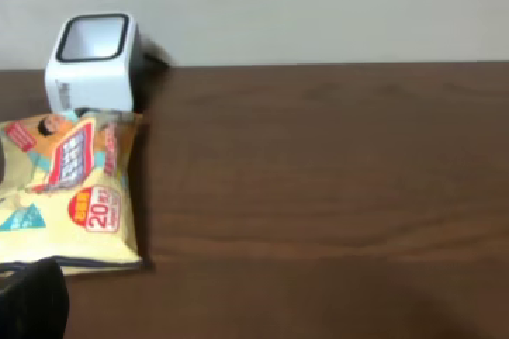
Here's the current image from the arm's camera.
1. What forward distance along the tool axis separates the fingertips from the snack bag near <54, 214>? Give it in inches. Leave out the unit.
7.0
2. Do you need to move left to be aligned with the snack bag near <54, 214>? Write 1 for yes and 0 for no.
1
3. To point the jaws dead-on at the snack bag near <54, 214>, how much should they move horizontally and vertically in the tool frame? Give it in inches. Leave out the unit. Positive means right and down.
[-6.2, 4.0]
